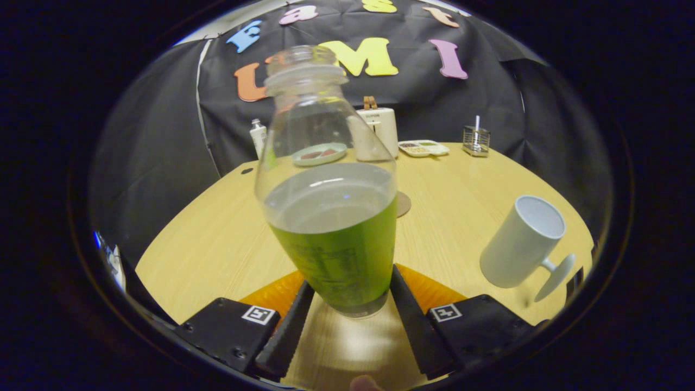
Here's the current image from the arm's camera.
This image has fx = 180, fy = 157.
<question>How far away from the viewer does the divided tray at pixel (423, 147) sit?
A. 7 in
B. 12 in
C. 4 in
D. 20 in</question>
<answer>D</answer>
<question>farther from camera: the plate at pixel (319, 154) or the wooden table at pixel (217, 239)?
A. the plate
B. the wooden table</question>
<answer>B</answer>
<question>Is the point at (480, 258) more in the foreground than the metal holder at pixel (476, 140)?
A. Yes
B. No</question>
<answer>A</answer>
